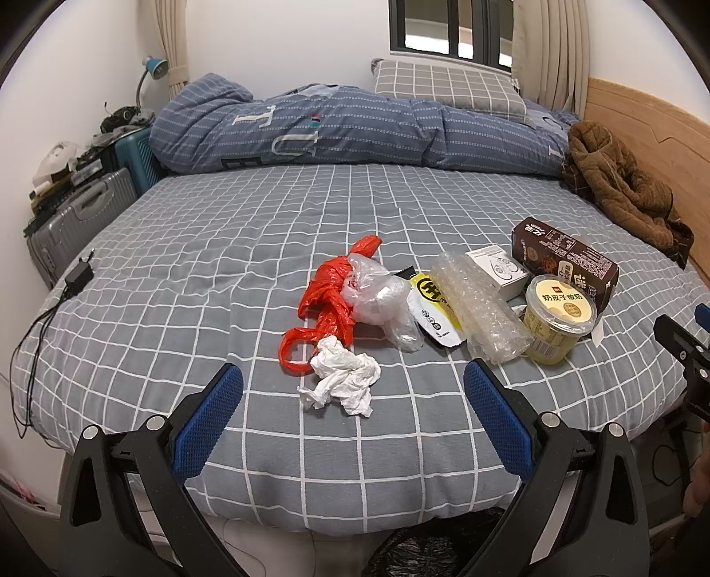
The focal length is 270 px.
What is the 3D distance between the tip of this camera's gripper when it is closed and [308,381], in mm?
120

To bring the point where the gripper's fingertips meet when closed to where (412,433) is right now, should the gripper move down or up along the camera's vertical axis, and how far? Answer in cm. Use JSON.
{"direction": "down", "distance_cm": 7.9}

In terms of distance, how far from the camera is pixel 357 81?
97.2cm

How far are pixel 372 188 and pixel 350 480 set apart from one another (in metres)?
0.601

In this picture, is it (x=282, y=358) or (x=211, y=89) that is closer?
(x=282, y=358)

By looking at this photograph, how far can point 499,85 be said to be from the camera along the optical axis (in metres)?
0.751

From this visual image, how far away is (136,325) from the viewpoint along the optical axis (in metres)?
0.273

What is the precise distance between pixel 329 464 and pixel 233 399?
4.97 inches

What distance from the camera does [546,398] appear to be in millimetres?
200

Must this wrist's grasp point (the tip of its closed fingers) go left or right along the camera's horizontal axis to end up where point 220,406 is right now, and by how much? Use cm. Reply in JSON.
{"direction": "left", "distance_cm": 4.9}

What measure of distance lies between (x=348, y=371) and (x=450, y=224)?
0.363m

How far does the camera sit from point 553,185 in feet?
2.554

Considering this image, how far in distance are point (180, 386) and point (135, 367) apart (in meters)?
0.074

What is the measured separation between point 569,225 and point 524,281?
39.3 cm

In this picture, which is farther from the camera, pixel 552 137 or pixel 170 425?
pixel 552 137

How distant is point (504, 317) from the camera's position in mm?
236

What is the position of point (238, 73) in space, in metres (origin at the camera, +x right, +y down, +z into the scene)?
(-0.525, -1.003, 0.874)

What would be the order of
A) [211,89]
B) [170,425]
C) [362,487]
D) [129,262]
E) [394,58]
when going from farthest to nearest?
1. [394,58]
2. [211,89]
3. [129,262]
4. [362,487]
5. [170,425]

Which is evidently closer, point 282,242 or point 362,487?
point 362,487

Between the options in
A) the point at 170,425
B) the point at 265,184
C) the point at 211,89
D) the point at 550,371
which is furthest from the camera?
the point at 211,89

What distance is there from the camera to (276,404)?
0.703 feet

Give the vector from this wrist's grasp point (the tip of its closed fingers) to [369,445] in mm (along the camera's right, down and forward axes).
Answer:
(14, 87, 62)

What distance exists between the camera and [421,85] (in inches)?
31.36

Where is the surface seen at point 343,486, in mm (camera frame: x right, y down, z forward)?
(-7, 150, 173)

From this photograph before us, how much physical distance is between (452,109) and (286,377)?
2.973ft

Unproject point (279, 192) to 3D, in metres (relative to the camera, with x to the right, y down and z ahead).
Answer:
(-0.179, -0.241, 0.620)

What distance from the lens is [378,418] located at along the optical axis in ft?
0.683
